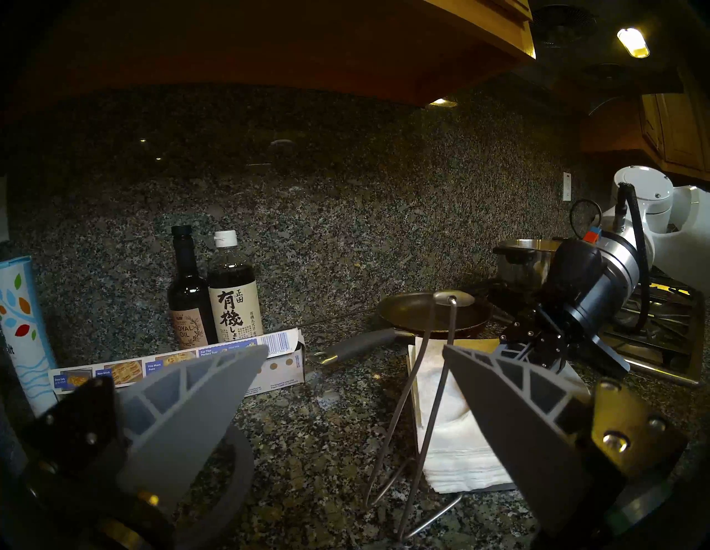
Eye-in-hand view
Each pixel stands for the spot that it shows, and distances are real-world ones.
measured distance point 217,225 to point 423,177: 46.0 centimetres
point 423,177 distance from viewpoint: 62.2 centimetres
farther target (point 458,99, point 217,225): Point 458,99
